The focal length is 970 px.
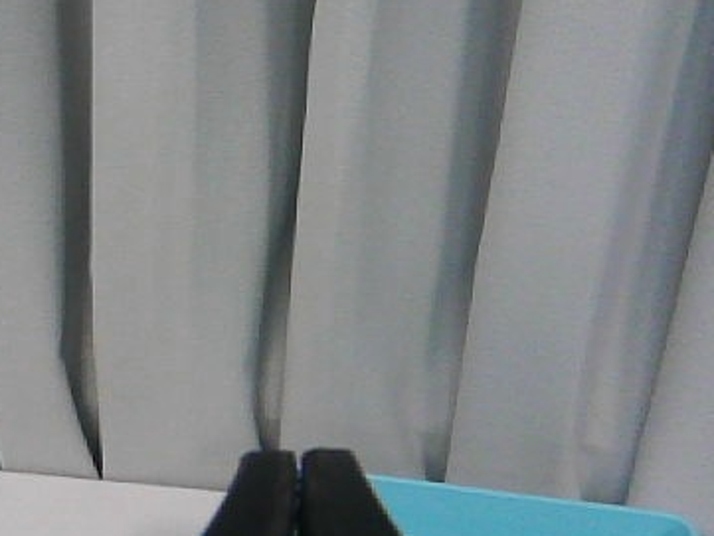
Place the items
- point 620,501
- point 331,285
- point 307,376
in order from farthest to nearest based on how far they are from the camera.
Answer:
point 620,501 > point 307,376 > point 331,285

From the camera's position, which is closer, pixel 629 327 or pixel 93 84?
pixel 93 84

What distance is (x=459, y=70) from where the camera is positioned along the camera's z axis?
1.842ft

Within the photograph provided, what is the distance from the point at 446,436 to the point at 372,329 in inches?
4.22

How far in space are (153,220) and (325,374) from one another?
0.152 m

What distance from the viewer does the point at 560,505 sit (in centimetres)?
53.8

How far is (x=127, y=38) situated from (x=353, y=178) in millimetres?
150

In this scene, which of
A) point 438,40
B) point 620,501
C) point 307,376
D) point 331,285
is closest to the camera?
point 438,40

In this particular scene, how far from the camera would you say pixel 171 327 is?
0.631 m

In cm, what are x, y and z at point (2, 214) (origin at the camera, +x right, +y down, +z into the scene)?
(-22.0, -3.3, 59.6)

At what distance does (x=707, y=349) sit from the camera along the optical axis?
0.614 metres

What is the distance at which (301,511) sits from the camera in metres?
0.096

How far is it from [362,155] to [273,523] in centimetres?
48.1

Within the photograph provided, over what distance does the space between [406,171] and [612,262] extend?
0.136m

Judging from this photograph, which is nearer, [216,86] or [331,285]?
[216,86]

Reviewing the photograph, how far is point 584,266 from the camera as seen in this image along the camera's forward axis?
1.925 ft

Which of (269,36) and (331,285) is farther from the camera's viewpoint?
(331,285)

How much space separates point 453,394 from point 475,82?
0.217m

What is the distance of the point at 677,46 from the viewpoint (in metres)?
0.546

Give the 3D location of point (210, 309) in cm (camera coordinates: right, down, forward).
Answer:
(-9.5, 2.7, 62.4)

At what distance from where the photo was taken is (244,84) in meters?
0.557

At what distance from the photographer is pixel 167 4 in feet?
1.722

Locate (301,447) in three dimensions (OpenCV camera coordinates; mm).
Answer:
(-39, 126, 678)
